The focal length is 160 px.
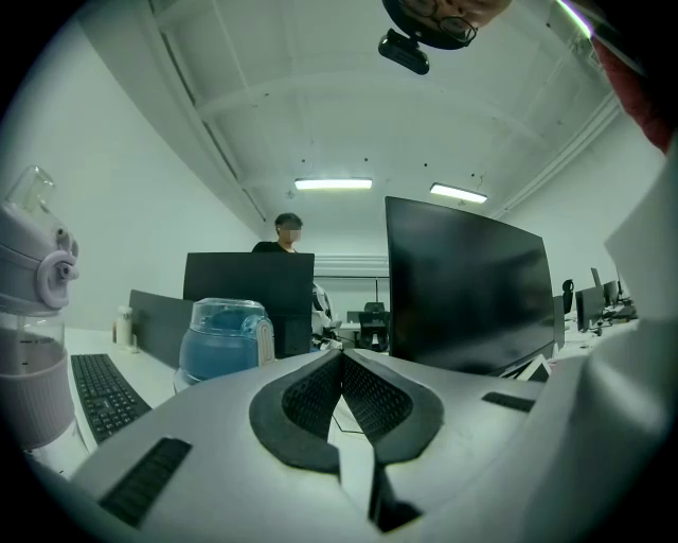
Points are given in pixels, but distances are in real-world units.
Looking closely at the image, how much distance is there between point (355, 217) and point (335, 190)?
32.31 inches

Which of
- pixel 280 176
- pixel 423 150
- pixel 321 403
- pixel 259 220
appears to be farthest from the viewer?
pixel 259 220

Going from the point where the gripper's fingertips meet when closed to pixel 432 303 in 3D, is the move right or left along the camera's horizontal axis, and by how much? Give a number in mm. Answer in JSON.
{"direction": "right", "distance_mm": 149}

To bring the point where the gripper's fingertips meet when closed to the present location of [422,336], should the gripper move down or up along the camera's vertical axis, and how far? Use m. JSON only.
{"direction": "down", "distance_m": 0.056}

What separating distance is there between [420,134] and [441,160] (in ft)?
2.160

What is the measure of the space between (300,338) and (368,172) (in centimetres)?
289.7

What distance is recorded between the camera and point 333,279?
367.7cm

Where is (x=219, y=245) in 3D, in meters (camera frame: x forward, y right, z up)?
(2.042, -1.794, 0.378)

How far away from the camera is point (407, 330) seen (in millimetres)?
235

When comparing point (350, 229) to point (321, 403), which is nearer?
point (321, 403)

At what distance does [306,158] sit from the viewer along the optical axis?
2318mm

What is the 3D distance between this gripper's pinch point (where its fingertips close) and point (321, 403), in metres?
0.045

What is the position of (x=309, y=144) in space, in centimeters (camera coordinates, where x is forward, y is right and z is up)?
(208.5, -46.8, 196.5)

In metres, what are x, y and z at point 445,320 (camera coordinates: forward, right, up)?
(0.242, 0.184, -0.087)

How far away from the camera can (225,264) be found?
1.839 feet

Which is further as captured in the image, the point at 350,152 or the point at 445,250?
the point at 350,152

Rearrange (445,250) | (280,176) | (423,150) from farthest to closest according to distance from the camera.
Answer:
1. (280,176)
2. (423,150)
3. (445,250)

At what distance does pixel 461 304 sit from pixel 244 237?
10.632 ft

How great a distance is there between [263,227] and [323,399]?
416.8 centimetres

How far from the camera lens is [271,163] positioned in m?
2.370

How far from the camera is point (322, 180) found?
7.042 ft

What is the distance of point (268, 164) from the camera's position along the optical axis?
7.839 ft

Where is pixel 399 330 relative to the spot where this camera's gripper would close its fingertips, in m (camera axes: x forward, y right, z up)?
(0.125, 0.087, -0.041)

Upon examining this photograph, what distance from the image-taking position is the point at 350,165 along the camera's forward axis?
245.6 centimetres

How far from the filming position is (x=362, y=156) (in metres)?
2.272

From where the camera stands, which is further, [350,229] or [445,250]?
[350,229]

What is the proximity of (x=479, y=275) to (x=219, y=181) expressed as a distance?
3.269 meters
